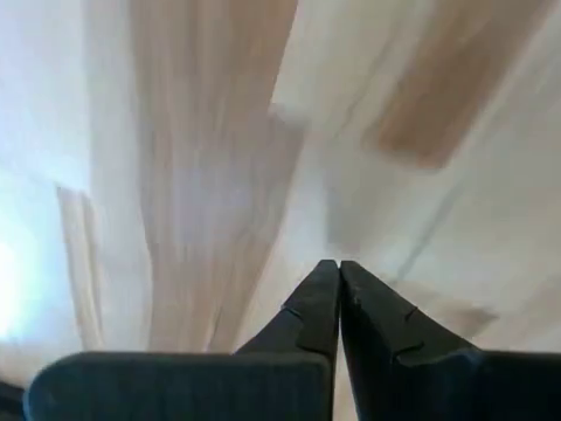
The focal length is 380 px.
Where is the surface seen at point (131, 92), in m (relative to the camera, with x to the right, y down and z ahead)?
(-0.034, -0.027, 0.090)

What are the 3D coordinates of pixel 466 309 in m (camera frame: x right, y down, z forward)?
(0.058, 0.031, 0.114)

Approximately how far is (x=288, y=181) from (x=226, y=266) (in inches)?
1.61

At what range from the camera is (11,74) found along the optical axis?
94 millimetres

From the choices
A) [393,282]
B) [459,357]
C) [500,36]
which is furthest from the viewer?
[393,282]

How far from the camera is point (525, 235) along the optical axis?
0.09 meters

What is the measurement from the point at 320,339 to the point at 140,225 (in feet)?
0.25

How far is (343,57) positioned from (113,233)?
8.9 cm

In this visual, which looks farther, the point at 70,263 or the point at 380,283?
the point at 70,263

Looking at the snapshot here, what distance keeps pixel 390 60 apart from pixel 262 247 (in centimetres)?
6.4

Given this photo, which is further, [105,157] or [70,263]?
[70,263]

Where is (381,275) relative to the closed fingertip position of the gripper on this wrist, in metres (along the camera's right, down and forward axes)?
(0.013, 0.000, 0.004)

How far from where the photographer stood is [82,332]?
0.561 ft

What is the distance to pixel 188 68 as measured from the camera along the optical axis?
0.08 metres

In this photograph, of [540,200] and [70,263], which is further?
[70,263]

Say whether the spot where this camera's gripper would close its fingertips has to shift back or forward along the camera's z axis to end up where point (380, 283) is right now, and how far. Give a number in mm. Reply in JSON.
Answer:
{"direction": "back", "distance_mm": 22}

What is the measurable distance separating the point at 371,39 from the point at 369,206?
41 mm

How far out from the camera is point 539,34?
0.07 meters

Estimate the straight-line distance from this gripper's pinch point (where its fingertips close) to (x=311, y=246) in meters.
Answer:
0.01

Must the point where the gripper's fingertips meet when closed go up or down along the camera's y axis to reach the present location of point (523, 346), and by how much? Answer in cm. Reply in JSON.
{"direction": "down", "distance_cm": 2.6}

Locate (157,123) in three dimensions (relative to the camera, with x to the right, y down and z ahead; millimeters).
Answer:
(-30, -21, 94)

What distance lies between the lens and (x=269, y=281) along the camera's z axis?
124 millimetres

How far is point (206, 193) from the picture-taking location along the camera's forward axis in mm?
105

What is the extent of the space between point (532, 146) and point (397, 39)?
38mm

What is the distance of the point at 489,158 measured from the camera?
8.2 cm

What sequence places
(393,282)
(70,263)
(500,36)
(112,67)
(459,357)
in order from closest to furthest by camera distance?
(459,357), (500,36), (112,67), (393,282), (70,263)

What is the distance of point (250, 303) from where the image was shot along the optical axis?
0.436 feet
